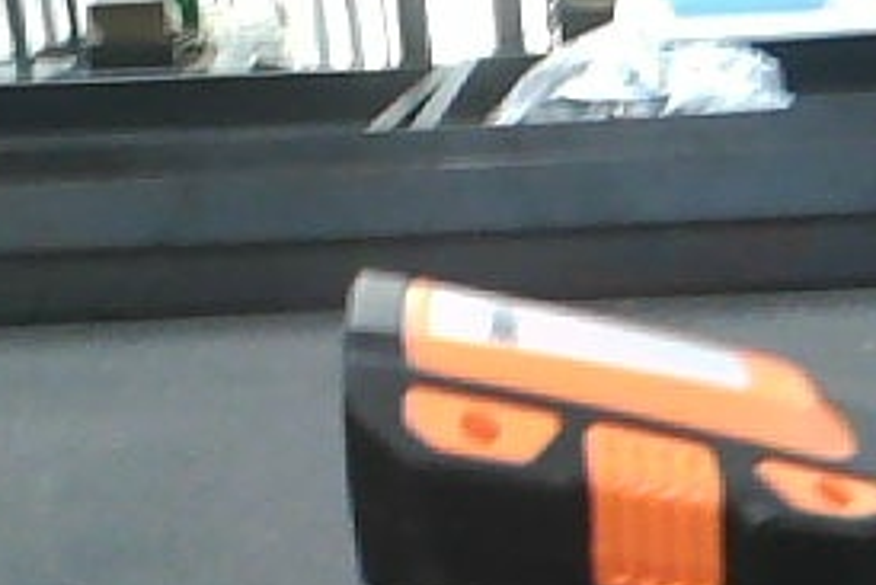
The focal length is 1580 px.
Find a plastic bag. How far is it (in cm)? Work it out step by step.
Location: (605, 78)
Endpoints: (523, 77), (779, 64)
Apparent size = √((779 − 523)² + (77 − 64)²) = 256 px
Physical size ≈ 26.7 cm
Distance from the camera = focal length × physical size ÷ apparent size = 1580 × 26.7 ÷ 256 = 164.8 cm
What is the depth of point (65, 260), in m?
0.875
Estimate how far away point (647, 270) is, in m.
0.851
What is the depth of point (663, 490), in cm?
24.3
